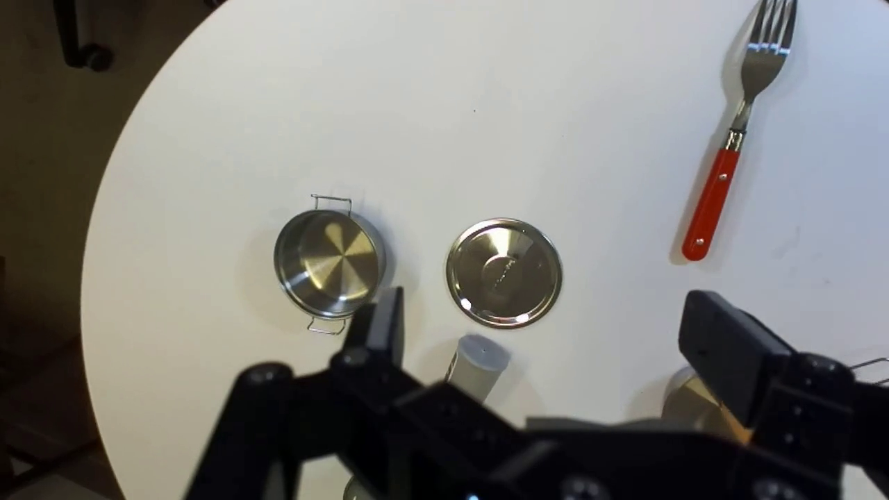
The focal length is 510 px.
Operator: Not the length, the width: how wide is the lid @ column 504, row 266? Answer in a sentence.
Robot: The true width of the lid @ column 504, row 266 is 10.0 cm.
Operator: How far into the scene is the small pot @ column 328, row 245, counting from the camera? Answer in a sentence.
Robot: From where the picture was taken, the small pot @ column 328, row 245 is about 46.7 cm away.
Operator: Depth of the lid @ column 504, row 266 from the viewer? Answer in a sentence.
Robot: The lid @ column 504, row 266 lies at roughly 44.0 cm from the camera.
